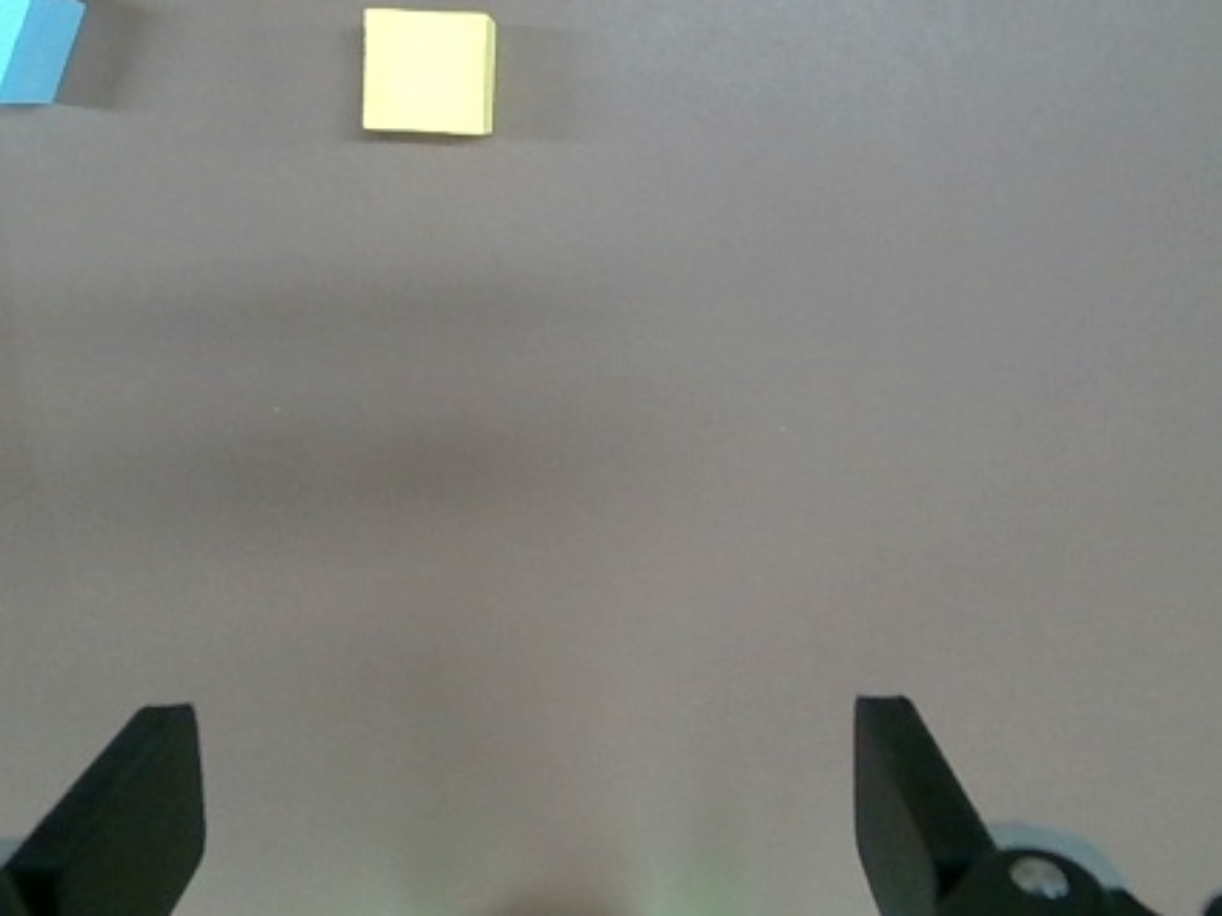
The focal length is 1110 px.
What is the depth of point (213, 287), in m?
0.640
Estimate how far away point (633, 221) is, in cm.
63.3
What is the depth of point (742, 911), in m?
0.716
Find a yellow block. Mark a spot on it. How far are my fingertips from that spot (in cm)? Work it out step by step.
Where the fingertips would meet: pixel (528, 719), depth ≈ 16.4 cm
Yellow block: pixel (427, 55), depth ≈ 55.8 cm
Forward = object depth - fingertip depth = 55.8 - 16.4 = 39.4 cm
Right of the fingertips ≈ -7.7 cm
Down from the fingertips ≈ -19.1 cm
Total distance = √(forward² + right² + down²) = √(39.4² + (-7.7)² + (-19.1)²) = 44.5 cm
